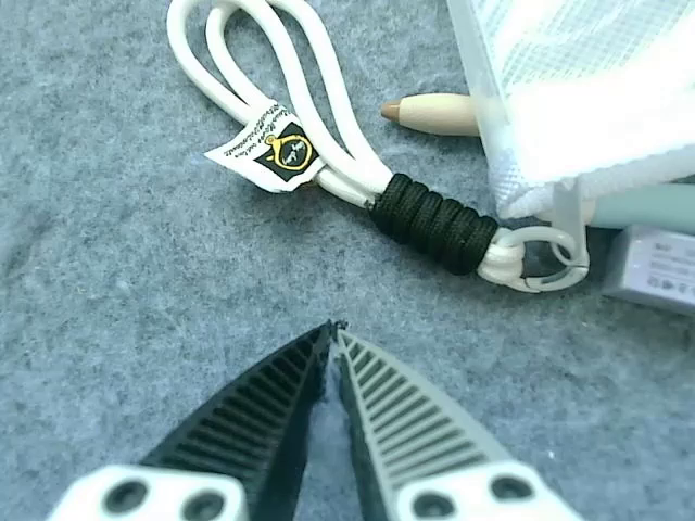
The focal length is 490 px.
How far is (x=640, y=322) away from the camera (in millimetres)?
123

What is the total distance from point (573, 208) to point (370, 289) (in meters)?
0.056

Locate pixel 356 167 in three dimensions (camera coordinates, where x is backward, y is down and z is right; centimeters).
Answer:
(-13.4, -2.6, 0.2)

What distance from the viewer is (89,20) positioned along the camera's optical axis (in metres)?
0.172

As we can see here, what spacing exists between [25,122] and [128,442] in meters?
0.117

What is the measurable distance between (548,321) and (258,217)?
0.088 m

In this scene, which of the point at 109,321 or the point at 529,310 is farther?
the point at 109,321

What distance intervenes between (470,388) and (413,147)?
0.069 m

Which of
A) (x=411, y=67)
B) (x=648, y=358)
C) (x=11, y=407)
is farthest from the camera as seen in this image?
(x=11, y=407)

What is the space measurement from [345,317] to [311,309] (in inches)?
0.42

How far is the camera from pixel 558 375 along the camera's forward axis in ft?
0.415

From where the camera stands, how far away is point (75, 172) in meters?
0.167

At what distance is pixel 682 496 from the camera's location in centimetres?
11.8

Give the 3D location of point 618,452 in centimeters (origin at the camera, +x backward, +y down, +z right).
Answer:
(-12.2, 4.7, 6.7)

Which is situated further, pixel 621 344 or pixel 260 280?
pixel 260 280

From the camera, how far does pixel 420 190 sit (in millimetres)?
129

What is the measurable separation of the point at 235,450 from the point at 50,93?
0.151m

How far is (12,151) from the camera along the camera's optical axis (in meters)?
0.174

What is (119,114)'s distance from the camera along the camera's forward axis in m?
0.165

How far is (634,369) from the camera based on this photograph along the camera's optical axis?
12.3cm

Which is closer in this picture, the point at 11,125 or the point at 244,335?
the point at 244,335

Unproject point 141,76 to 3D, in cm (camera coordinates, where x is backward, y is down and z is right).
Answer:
(-16.4, -6.2, -6.9)

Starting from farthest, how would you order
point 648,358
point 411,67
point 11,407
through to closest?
point 11,407
point 411,67
point 648,358
